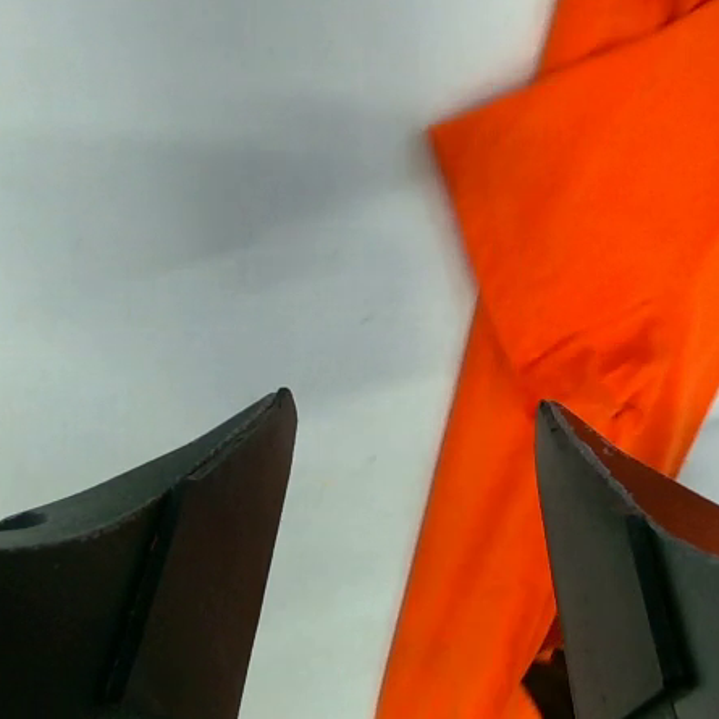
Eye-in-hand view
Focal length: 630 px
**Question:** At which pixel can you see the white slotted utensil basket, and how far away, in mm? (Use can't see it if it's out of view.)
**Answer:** can't see it

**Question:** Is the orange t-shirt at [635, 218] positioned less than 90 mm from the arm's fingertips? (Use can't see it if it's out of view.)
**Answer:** Nope

